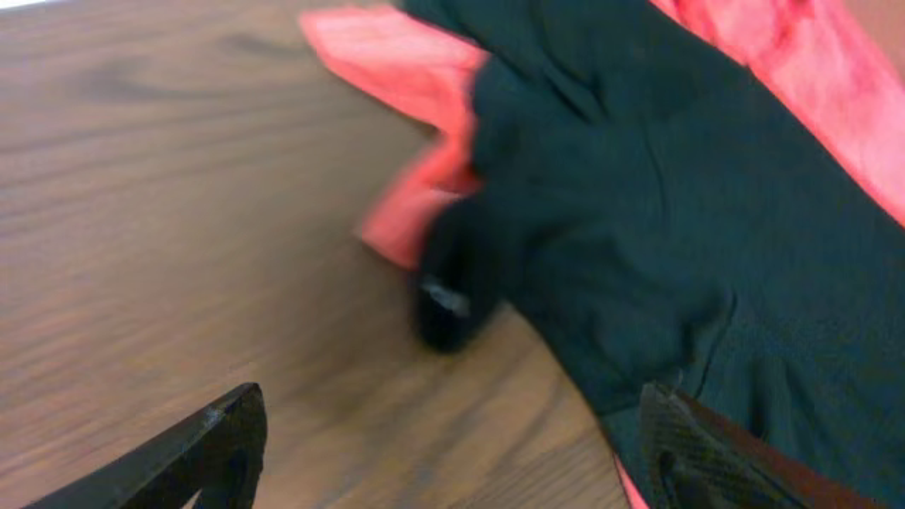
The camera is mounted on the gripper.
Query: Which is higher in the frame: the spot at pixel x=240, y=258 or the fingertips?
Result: the spot at pixel x=240, y=258
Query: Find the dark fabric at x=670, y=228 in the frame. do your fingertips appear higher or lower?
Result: lower
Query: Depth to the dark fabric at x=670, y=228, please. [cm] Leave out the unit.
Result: 22.1
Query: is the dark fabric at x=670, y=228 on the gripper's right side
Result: yes
